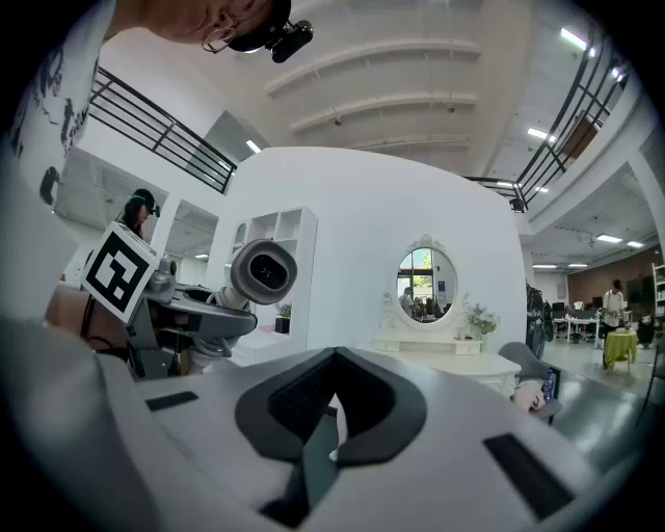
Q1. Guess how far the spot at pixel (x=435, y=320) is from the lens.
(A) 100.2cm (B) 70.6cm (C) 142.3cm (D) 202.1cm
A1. (A)

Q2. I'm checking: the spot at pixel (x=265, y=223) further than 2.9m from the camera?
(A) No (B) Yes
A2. (A)

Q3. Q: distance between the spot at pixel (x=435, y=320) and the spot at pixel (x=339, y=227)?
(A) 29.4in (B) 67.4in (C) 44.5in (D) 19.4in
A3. (C)

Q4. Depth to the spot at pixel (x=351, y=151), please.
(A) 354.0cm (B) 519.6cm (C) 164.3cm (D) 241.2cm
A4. (C)

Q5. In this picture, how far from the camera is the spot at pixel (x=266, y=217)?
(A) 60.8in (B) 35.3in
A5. (A)

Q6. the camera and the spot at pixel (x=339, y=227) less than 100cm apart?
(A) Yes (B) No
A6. (B)

